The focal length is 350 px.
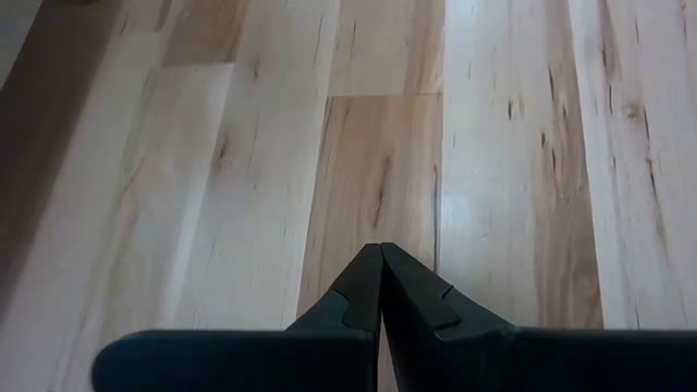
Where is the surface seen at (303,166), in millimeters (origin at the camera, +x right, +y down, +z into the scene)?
(-17, -12, 129)

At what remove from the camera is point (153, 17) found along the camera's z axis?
17.2cm

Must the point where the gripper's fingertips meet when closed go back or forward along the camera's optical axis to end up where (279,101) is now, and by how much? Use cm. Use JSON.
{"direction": "forward", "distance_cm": 3.1}

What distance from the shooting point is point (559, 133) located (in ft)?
0.373

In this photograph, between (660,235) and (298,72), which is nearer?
(660,235)

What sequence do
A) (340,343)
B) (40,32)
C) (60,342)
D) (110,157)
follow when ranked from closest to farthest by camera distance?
(340,343), (60,342), (110,157), (40,32)

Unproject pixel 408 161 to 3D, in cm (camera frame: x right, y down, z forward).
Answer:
(2.0, -1.3, 12.1)

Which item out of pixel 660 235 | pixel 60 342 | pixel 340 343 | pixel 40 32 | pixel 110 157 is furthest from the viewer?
pixel 40 32

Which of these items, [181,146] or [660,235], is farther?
[181,146]

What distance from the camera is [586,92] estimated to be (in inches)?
4.57

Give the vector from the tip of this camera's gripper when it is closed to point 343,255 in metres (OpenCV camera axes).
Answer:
(-0.013, -0.001, 0.006)

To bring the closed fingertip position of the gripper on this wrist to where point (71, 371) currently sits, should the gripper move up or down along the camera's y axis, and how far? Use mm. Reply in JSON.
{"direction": "down", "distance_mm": 41}

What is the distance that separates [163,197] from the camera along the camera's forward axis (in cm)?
13.7

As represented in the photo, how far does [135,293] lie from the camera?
126 millimetres

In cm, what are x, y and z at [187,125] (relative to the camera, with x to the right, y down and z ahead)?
(-6.8, -3.1, 14.6)

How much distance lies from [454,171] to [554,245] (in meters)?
0.037

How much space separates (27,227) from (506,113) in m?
0.194

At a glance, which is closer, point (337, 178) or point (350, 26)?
point (337, 178)

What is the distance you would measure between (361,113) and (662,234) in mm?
99

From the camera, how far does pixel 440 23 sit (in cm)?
13.6

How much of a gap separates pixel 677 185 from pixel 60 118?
24.1 centimetres

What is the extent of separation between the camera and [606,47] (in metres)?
0.120

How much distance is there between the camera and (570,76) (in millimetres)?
119

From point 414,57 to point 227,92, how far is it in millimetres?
78

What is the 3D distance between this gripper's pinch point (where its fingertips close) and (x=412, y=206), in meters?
0.020

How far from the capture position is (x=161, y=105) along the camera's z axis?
0.153m

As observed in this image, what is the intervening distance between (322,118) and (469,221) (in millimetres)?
65
